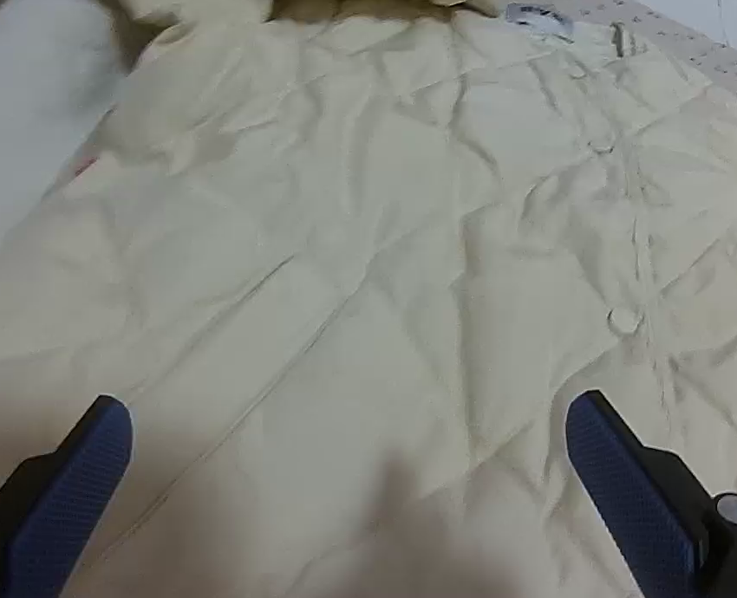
The camera is separated from the spot at (39, 207) by 20.3cm.
The spot at (695, 286) lies at roughly 25.0cm from the camera.
Between the spot at (270, 84) and the spot at (199, 306), the nearer to the camera turns out to be the spot at (199, 306).
The photo places the spot at (248, 116) at a depth of 22.9cm.
The spot at (397, 99) lies at roughly 28.8cm from the camera.
